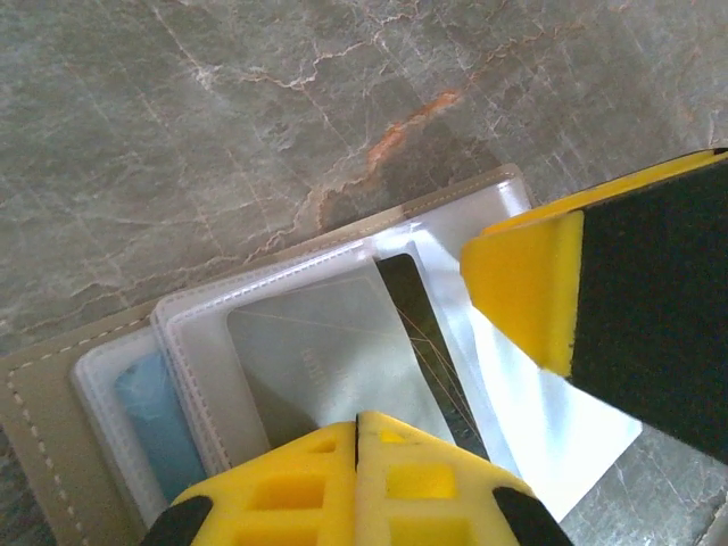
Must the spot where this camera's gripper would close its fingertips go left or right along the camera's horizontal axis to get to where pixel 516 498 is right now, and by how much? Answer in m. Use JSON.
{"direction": "right", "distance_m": 0.020}

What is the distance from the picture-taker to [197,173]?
10.6 cm

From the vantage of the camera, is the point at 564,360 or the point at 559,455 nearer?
the point at 564,360

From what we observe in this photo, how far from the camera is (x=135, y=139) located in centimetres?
10.0

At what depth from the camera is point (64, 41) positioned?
0.097 metres

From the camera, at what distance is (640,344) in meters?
0.083

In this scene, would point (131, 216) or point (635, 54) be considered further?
point (635, 54)

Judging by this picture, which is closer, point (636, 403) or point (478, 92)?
point (636, 403)

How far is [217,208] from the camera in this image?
0.106m

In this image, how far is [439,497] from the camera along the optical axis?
0.237 feet

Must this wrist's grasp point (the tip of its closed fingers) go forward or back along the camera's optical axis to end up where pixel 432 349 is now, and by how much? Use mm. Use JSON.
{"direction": "forward", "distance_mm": 29}

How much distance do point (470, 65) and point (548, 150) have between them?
0.154 feet

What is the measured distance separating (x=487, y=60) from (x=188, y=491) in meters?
0.174

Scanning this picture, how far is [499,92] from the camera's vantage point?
0.172 m

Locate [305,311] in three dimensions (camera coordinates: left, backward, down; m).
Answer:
(0.013, -0.106, 0.009)

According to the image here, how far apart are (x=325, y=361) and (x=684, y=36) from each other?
325mm

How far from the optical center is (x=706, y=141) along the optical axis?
0.264 meters

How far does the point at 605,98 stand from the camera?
0.213 metres

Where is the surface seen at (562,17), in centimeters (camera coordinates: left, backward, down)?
(-9.6, -20.9, -12.1)

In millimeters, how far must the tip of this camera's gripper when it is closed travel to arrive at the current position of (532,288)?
48

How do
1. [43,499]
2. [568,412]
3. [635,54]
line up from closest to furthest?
1. [43,499]
2. [568,412]
3. [635,54]

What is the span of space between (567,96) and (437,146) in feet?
0.291

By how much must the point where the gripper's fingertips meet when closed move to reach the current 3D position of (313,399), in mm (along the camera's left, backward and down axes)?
(11, -8, -6)

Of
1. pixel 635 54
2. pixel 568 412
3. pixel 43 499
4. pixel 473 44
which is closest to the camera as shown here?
pixel 43 499

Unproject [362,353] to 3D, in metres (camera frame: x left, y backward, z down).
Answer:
(-0.001, -0.110, 0.019)

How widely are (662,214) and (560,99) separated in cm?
13.7
